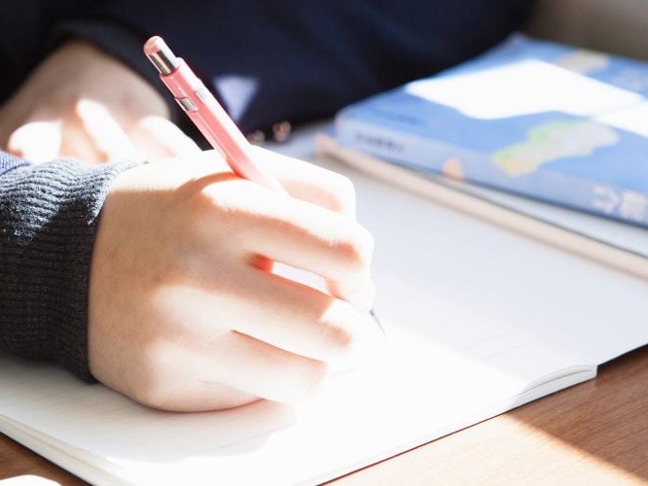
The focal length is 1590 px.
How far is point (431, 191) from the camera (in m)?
0.759
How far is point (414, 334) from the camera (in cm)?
61.8
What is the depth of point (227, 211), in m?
0.541
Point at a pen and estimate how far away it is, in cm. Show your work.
Position in the image: (211, 118)
Edge pixels: (146, 40), (384, 333)
Span in pixels = √((384 − 146)² + (333 − 40)²) = 377 px
Actual span ≈ 13.0 cm
Depth = focal length × actual span / span in pixels = 1590 × 13.0 / 377 = 54.8 cm
